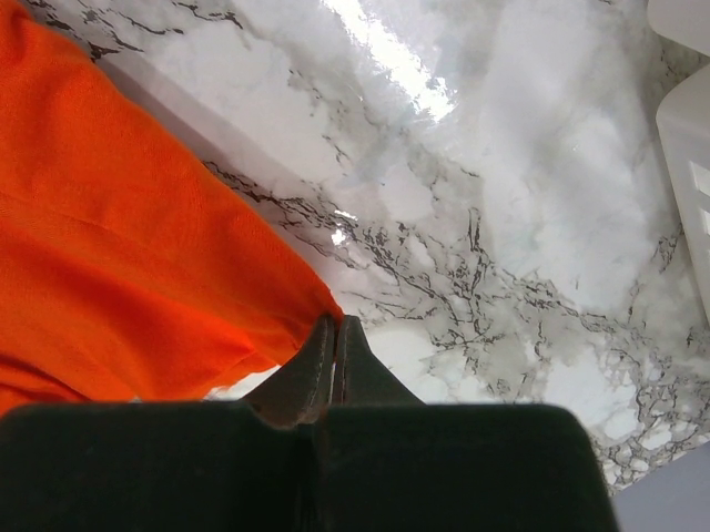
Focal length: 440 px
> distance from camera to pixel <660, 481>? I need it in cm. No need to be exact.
roughly 34 cm
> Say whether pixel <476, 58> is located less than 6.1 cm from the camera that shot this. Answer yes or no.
no
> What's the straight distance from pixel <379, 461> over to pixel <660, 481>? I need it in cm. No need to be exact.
roughly 43 cm
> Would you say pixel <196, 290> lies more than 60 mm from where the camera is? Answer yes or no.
yes
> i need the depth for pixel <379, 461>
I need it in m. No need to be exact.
roughly 0.03 m
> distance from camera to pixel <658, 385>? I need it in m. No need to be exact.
roughly 0.27 m
